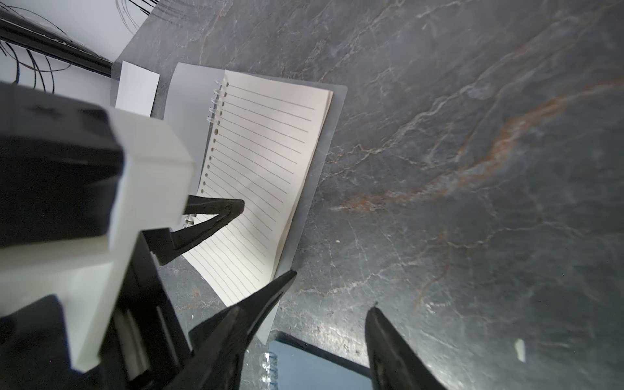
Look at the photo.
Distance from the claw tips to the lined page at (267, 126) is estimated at 0.154 m.
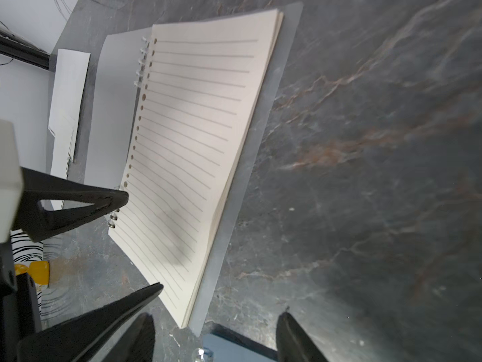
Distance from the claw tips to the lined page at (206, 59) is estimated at 0.163 m.
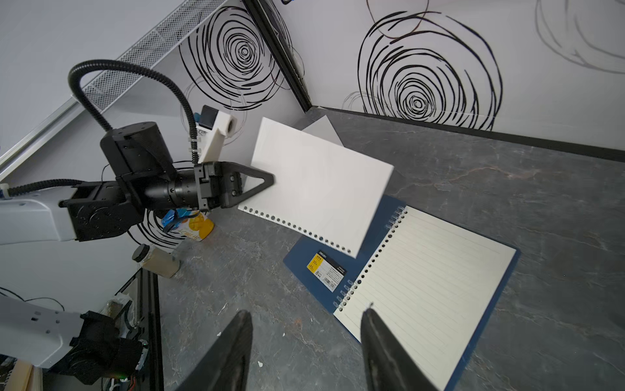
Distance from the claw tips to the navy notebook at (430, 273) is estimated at 0.272 m.
